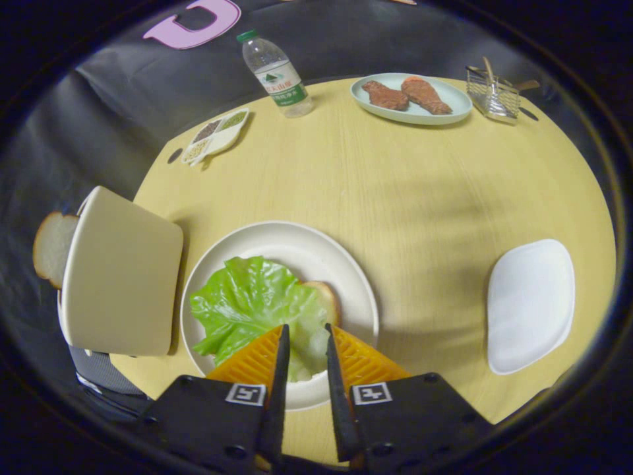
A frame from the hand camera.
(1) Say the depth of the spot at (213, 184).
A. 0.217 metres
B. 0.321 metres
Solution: B
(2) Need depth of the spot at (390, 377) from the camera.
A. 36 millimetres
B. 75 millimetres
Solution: B
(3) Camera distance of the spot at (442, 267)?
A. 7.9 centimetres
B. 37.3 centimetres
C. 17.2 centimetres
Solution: C
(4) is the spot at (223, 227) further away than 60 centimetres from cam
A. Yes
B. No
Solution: B
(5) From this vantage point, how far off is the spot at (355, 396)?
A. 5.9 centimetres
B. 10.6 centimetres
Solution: A
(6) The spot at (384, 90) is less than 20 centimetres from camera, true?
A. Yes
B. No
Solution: B
